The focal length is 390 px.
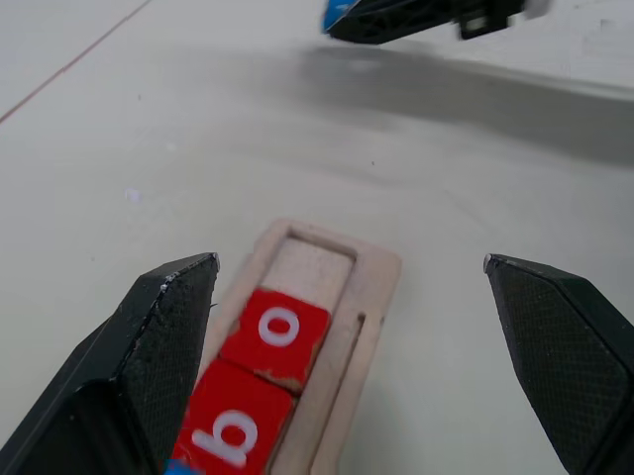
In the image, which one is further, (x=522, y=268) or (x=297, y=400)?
(x=297, y=400)

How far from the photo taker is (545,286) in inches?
3.00

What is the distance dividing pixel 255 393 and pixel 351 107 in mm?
166

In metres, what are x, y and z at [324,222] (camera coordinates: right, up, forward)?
(0.004, 0.008, 0.177)

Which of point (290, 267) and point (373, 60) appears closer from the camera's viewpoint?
point (290, 267)

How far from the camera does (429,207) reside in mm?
184

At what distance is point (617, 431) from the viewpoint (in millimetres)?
58

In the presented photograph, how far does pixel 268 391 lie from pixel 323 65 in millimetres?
200

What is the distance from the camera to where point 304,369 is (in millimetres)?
131

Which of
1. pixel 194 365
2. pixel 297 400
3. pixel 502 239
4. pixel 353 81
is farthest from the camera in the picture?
pixel 353 81

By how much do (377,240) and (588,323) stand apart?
0.359 ft

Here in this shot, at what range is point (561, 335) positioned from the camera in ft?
0.233

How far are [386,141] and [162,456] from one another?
0.182 m

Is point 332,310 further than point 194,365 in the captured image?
Yes

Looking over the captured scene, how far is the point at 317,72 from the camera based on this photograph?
241mm

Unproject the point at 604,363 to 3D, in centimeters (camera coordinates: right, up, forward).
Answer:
(4.5, -2.0, 6.0)

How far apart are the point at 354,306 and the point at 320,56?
0.578 feet

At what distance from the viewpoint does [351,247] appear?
163 millimetres

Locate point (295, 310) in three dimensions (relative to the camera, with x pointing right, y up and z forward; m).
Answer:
(-0.008, -0.026, 0.143)

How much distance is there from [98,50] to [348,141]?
0.182m

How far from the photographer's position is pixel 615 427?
0.058 m

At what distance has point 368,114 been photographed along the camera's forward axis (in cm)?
22.2

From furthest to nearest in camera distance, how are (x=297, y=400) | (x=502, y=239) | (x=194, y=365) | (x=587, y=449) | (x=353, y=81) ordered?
(x=353, y=81)
(x=502, y=239)
(x=297, y=400)
(x=194, y=365)
(x=587, y=449)
